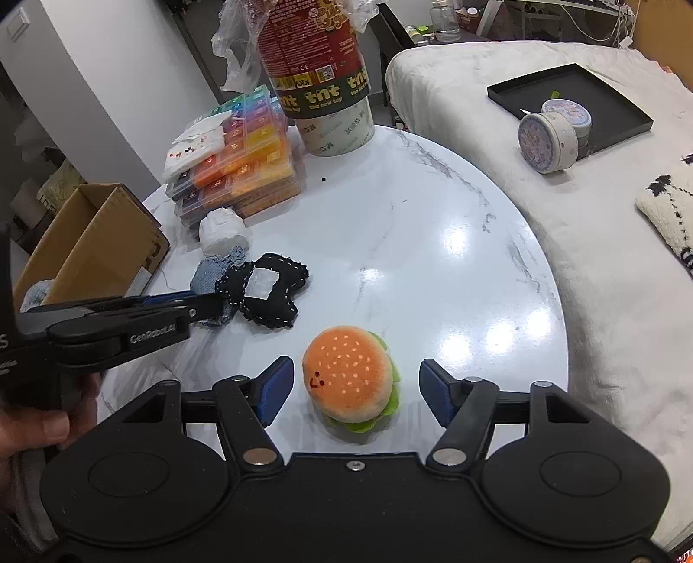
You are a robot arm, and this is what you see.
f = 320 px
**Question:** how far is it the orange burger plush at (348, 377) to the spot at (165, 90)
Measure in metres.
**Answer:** Just about 1.415 metres.

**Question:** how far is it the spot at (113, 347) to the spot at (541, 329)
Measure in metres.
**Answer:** Just about 0.242 metres.

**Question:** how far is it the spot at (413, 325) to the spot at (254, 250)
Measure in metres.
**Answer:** Just about 0.160 metres.

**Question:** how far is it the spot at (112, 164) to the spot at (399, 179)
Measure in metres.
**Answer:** Just about 1.013 metres.

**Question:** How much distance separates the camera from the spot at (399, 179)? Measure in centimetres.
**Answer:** 28.7 centimetres, roughly.

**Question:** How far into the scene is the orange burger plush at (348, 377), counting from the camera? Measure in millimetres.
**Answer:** Roughly 121 millimetres.

